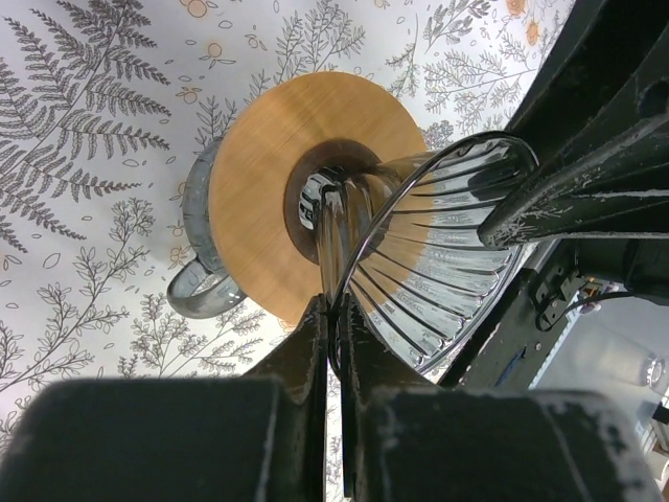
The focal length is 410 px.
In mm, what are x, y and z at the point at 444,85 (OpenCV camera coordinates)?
(91, -146, 357)

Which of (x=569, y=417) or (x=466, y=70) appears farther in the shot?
(x=466, y=70)

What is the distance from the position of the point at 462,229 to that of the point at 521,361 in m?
0.37

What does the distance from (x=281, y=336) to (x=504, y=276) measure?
0.593ft

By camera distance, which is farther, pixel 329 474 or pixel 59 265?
pixel 59 265

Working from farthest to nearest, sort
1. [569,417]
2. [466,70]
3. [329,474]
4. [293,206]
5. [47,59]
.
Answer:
[466,70], [47,59], [293,206], [329,474], [569,417]

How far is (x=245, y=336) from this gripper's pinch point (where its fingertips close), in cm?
16.7

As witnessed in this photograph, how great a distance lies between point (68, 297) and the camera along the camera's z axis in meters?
0.23

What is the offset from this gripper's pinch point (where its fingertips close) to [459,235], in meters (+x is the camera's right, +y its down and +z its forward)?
(0.054, -0.027, 0.032)

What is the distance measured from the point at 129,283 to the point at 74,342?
1.76 inches

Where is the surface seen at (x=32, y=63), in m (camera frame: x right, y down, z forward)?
(-0.158, -0.097, 0.209)

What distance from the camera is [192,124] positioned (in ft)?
0.83

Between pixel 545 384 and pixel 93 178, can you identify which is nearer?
pixel 545 384

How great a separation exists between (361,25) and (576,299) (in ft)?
1.40

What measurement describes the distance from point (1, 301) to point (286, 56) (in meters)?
0.23

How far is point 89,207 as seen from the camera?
0.23 m

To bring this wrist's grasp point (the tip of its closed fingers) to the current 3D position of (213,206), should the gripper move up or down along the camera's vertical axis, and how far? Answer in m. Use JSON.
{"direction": "up", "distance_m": 0.038}

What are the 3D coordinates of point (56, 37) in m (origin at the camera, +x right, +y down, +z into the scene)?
(-0.148, -0.112, 0.212)

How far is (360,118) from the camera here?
0.19m

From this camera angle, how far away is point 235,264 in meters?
0.17

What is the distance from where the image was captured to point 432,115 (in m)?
0.35

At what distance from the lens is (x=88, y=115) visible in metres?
0.23

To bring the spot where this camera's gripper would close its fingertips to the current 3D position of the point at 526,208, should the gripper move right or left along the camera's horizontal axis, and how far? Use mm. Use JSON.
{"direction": "right", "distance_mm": 68}

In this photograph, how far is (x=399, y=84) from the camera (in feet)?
1.09

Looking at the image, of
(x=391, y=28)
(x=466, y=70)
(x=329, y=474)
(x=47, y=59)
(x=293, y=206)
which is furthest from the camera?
(x=466, y=70)

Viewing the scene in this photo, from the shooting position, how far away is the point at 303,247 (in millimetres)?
188

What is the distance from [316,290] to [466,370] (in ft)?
0.99
